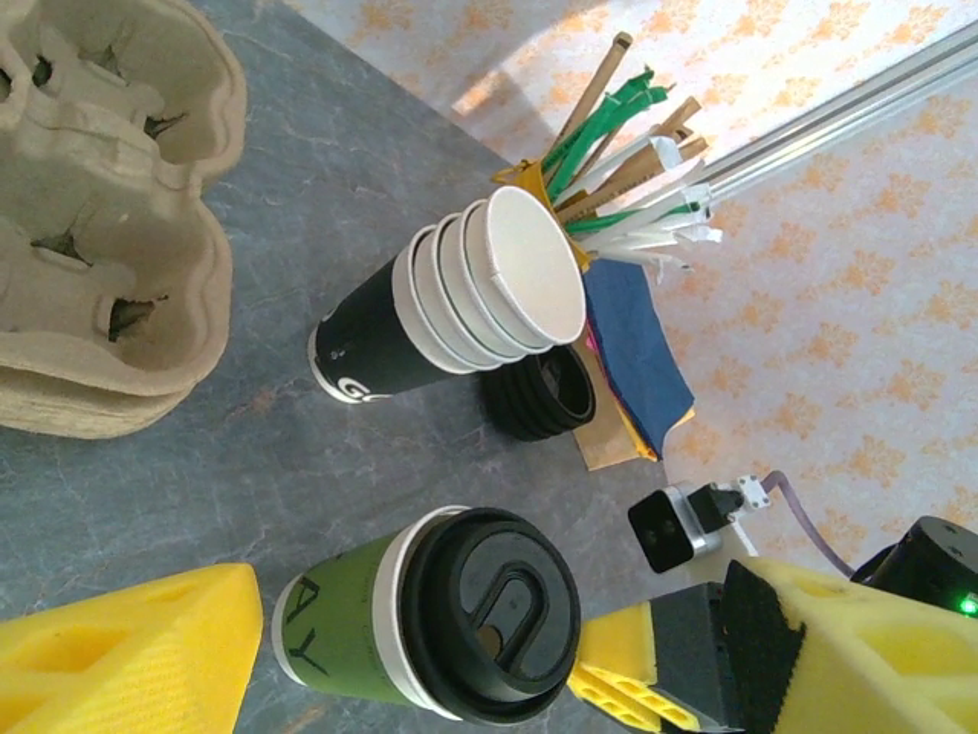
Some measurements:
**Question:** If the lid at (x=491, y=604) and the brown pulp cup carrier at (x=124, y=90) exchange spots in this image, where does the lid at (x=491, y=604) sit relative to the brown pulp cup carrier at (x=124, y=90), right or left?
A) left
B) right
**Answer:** A)

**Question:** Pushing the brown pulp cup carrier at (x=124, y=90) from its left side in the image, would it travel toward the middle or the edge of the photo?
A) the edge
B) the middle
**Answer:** B)

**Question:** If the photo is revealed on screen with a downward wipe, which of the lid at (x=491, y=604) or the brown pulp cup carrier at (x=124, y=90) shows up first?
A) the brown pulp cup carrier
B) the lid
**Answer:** A)

